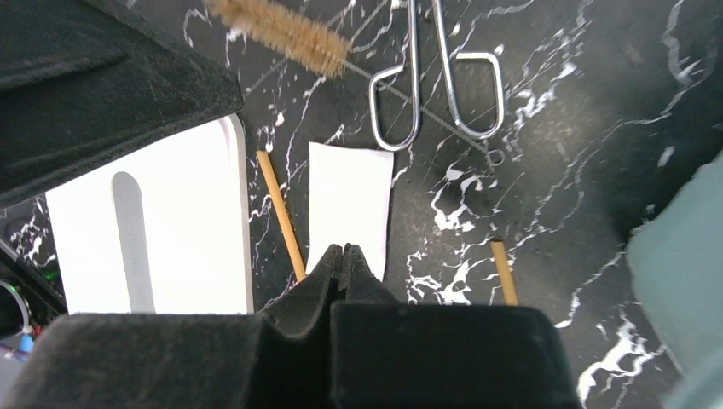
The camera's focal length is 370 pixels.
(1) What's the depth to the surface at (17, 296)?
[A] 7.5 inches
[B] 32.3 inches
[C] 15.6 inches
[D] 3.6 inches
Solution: [C] 15.6 inches
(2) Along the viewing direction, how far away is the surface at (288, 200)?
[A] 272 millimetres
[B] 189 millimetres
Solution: [A] 272 millimetres
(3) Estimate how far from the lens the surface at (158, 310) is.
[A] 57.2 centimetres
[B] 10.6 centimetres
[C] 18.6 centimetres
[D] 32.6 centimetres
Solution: [D] 32.6 centimetres
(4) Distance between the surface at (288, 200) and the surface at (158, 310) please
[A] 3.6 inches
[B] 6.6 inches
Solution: [B] 6.6 inches
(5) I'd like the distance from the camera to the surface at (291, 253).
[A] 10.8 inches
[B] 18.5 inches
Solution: [A] 10.8 inches
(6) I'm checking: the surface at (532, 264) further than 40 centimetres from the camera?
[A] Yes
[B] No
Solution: [B] No
